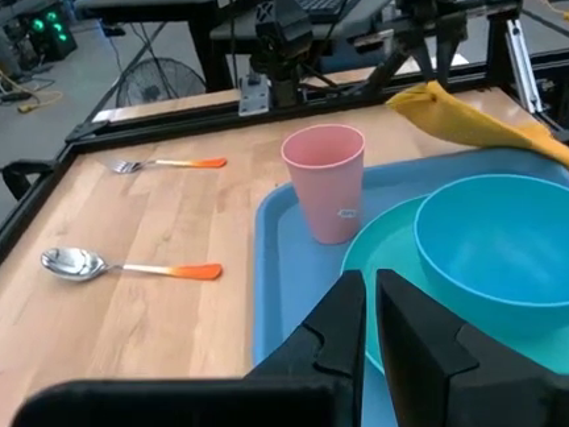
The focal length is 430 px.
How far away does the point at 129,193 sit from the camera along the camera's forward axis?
62.4 cm

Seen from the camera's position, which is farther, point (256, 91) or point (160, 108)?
point (160, 108)

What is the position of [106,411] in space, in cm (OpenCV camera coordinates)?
(-1.5, 1.7, 3.8)

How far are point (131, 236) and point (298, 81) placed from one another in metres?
0.363

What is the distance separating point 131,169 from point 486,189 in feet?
1.702

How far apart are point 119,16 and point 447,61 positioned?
97.5cm

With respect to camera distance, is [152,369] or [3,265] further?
[3,265]

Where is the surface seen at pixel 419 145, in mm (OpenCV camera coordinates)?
(192, -96, 587)

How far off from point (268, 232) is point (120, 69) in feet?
12.819

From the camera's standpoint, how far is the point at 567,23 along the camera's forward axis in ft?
10.490

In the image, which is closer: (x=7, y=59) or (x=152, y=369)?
(x=152, y=369)

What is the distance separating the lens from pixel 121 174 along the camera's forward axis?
2.200 feet

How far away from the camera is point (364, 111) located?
700 millimetres

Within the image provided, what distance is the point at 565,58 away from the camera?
687 mm

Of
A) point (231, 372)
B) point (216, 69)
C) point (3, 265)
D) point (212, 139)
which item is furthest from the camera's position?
point (216, 69)

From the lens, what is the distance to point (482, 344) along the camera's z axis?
64 millimetres

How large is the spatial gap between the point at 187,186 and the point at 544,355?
472 millimetres

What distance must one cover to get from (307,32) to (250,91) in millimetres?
173

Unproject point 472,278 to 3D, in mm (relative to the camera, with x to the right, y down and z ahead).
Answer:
(166, 58, 363)

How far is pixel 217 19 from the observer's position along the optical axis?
1.022 m

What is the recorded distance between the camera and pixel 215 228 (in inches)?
20.53

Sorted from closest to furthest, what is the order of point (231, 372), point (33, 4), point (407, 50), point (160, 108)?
point (231, 372) → point (407, 50) → point (160, 108) → point (33, 4)

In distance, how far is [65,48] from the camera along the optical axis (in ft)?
15.690
